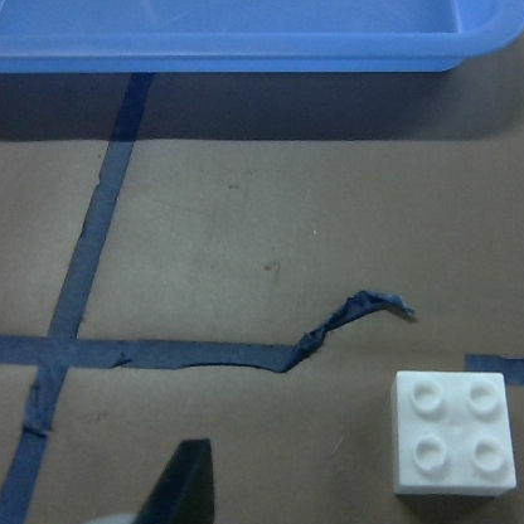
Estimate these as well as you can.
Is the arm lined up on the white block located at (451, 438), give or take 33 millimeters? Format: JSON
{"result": true}
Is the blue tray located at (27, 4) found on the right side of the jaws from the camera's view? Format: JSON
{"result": false}
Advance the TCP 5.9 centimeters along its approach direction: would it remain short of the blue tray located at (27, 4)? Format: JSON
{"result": true}
